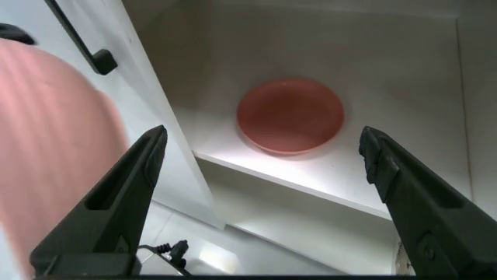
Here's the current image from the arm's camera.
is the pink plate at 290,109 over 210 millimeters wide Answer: no
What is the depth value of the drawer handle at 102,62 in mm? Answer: 250 millimeters
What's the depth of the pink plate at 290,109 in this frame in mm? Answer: 378 millimeters
